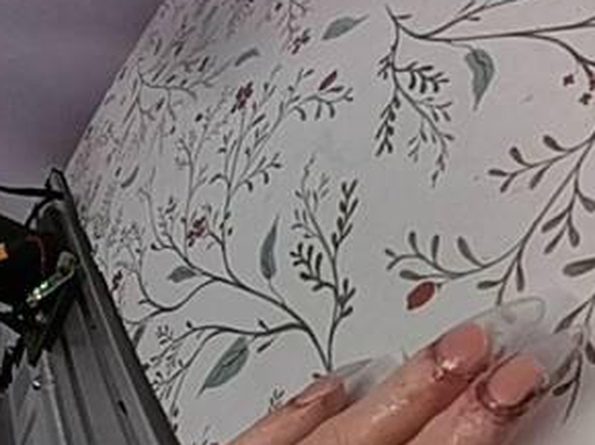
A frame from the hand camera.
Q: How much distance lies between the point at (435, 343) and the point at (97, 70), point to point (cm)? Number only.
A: 65
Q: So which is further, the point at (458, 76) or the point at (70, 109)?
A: point at (70, 109)
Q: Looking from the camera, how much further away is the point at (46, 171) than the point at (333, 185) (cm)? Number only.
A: 48
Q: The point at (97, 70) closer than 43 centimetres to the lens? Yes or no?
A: no
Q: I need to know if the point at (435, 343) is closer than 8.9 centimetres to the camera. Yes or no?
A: no
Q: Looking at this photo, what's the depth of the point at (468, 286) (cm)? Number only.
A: 18
